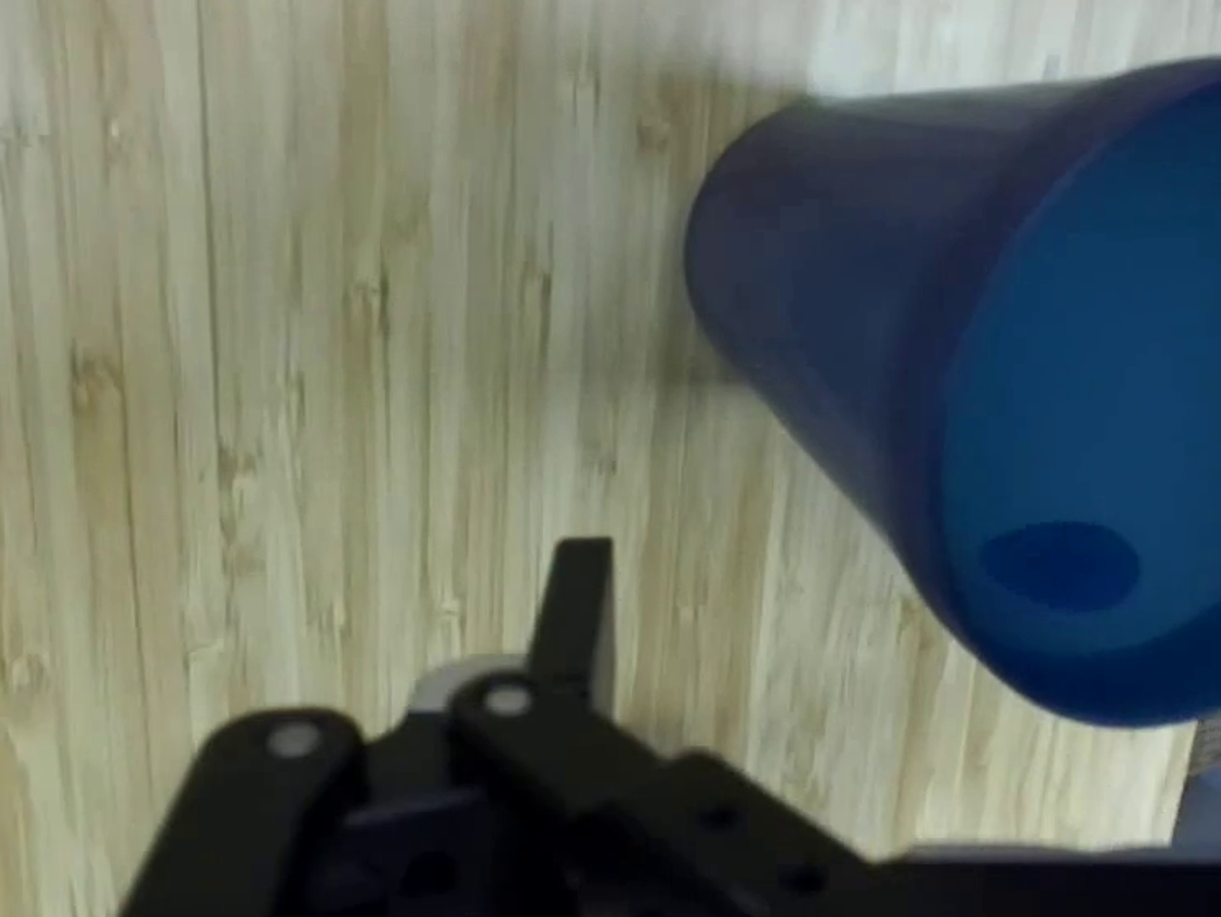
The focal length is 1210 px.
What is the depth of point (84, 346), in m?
0.22
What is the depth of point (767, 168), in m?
0.22
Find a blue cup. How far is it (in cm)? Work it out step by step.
Location: (1159, 432)
Edge pixels: (1067, 84), (1135, 722)
Span in pixels = √((1135 − 1067)² + (722 − 84)²) = 642 px
Actual span ≈ 9.1 cm
Distance from the camera = focal length × actual span / span in pixels = 1210 × 9.1 / 642 = 17.2 cm
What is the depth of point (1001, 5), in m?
0.26
